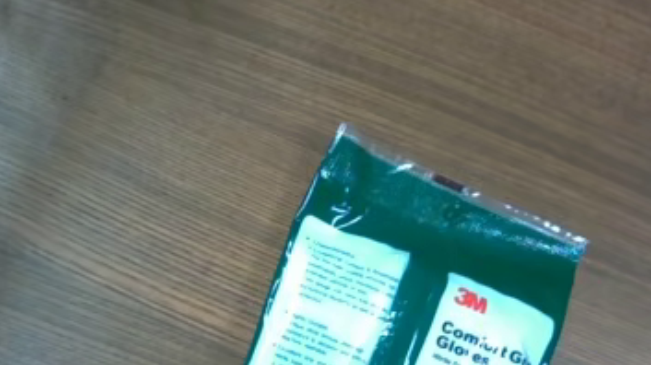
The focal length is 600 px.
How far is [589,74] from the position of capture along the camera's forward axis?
33.7 centimetres

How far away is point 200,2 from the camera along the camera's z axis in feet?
0.98

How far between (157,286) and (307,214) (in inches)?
3.00

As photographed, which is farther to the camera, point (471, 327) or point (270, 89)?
point (270, 89)

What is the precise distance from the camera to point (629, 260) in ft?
1.04

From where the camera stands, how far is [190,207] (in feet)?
0.91

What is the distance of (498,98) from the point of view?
323 millimetres

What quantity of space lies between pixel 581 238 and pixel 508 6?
127mm

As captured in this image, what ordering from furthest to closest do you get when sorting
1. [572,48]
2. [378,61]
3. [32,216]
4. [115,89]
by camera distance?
[572,48], [378,61], [115,89], [32,216]

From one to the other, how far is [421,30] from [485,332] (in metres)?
0.15

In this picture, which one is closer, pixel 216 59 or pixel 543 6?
pixel 216 59

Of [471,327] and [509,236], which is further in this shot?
[509,236]

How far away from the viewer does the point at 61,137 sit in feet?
0.89

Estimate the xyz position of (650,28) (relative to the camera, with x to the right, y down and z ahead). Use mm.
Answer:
(174, -83, 351)

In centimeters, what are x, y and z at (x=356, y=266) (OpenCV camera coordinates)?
(1.3, 3.8, 27.3)

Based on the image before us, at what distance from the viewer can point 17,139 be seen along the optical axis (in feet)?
0.88

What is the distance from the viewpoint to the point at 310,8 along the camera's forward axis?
0.31 m

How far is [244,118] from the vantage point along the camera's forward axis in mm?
292

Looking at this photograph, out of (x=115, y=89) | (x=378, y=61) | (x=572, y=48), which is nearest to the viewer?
(x=115, y=89)

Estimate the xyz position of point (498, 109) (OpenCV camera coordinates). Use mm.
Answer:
(87, -37, 321)

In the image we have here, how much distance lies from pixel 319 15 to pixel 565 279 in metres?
0.18

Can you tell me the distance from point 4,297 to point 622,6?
35.2 centimetres

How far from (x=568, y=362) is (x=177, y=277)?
0.628 ft
